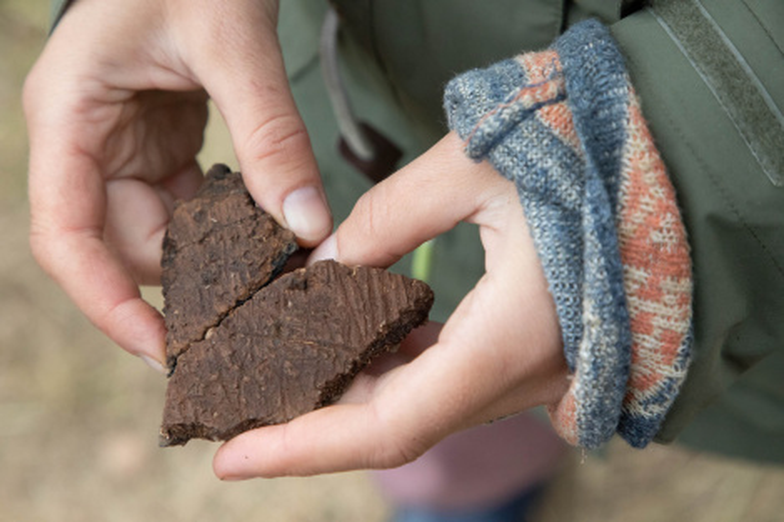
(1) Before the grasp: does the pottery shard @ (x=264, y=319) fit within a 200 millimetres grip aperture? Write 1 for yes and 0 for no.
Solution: 1
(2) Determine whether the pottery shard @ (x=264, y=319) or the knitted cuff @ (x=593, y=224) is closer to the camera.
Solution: the knitted cuff
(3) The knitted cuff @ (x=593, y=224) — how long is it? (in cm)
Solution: 9.6 centimetres
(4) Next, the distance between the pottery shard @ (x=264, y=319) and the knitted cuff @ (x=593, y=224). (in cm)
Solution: 10.1 centimetres
